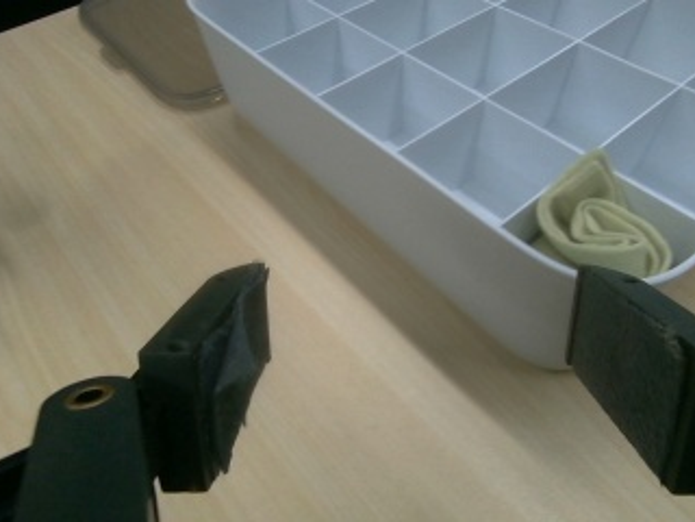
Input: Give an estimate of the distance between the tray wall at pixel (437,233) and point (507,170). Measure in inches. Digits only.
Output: 3.3
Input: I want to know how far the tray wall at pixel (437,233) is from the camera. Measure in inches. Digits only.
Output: 7.5
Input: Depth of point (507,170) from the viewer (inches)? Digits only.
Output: 9.7
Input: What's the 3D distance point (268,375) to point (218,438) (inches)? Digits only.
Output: 5.9
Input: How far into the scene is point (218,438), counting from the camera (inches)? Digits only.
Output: 2.9
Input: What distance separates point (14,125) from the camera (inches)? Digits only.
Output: 13.9
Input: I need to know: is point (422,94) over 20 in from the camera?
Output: No
